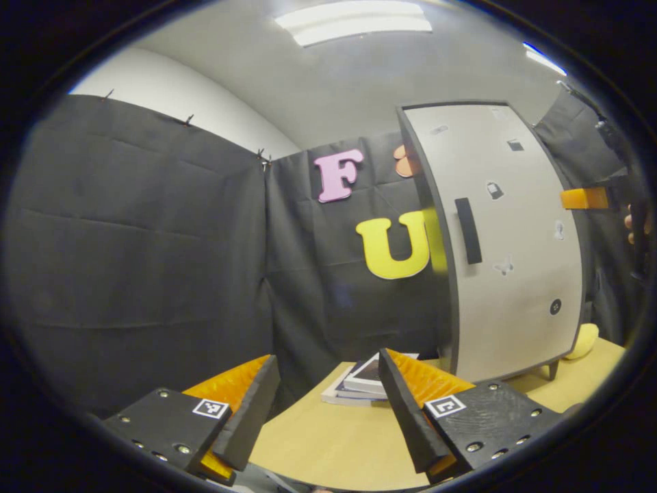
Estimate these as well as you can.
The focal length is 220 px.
Question: Distance of point (323, 112) from camera < 1.3 m?
Answer: No.

Question: what depth is point (152, 318) at
[meters]
Answer: Around 0.57 m.

Question: ok so point (238, 135) and point (324, 408), which one is further away from the camera in this shot
Answer: Point (238, 135).

Question: How much distance separates the camera from point (467, 198), in meters?
Answer: Around 0.44 m.

